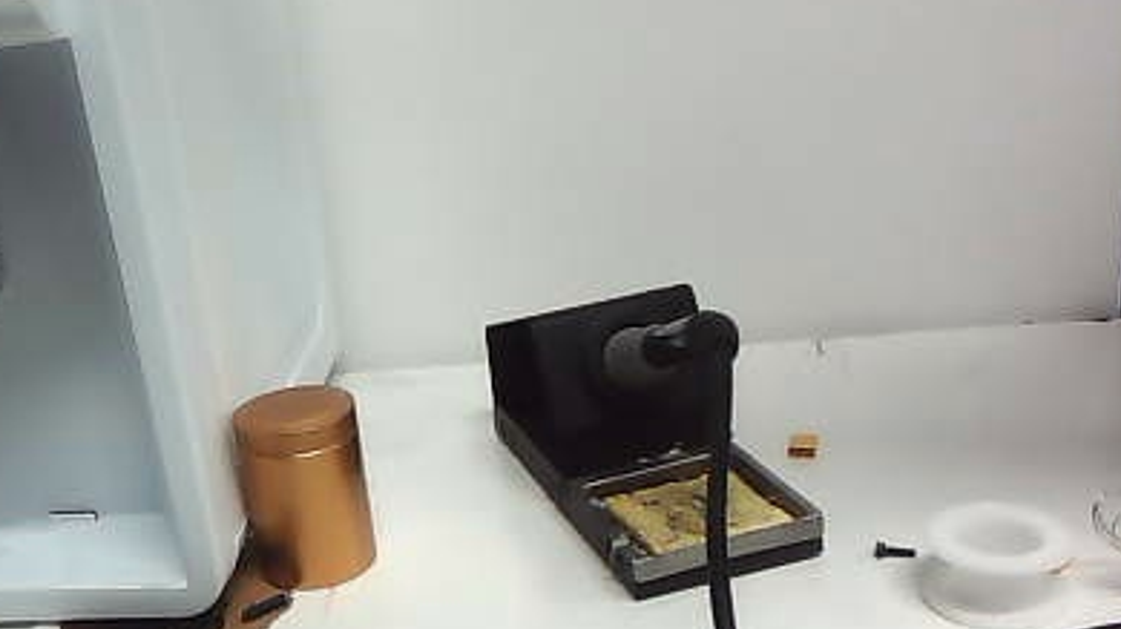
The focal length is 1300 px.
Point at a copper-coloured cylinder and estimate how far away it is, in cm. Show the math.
Location: (297, 435)
Edge pixels: (289, 388), (318, 587)
Span in the image = √((318 - 289)² + (587 - 388)²) = 201 px
Actual span ≈ 7.5 cm
Distance = focal length · actual span / span in the image = 1300 · 7.5 / 201 = 48.5 cm
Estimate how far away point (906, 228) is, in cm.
62.1
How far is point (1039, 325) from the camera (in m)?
0.62
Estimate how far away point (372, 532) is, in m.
0.50
